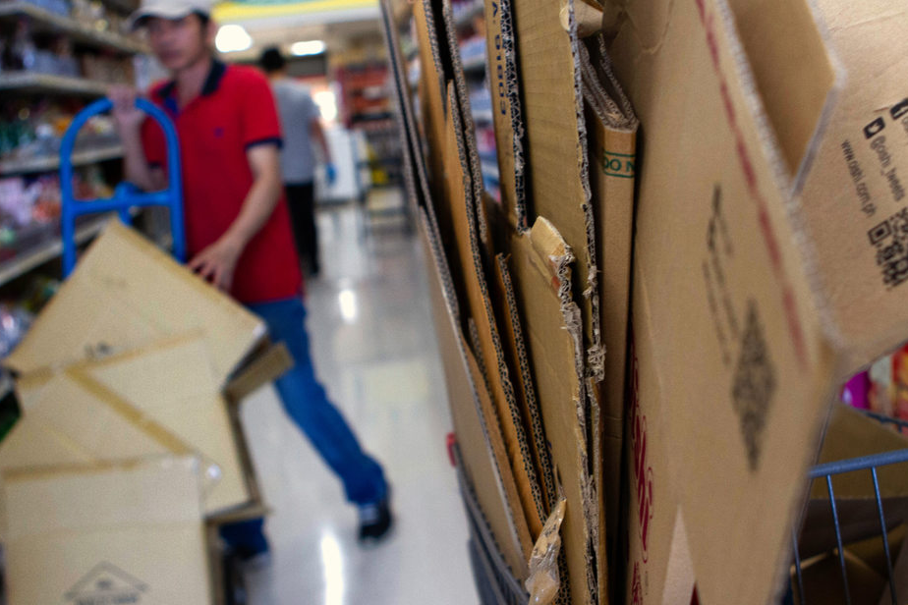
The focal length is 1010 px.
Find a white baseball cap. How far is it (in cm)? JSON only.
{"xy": [171, 0], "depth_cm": 233.9}
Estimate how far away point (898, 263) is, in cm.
93.2
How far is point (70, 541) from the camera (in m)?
2.098
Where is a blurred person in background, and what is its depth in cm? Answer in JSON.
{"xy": [238, 220], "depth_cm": 243.4}
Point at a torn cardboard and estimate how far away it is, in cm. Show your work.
Location: (610, 247)
Opposite edges: (597, 35), (610, 548)
Apparent span = sqrt((610 - 597)^2 + (548 - 35)^2) = 513 px
Physical span: about 53.1 cm
Distance = focal length * physical span / apparent span = 1010 * 53.1 / 513 = 104.5 cm
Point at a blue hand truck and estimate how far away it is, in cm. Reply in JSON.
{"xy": [126, 213], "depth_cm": 244.7}
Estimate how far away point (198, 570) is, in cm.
211.0
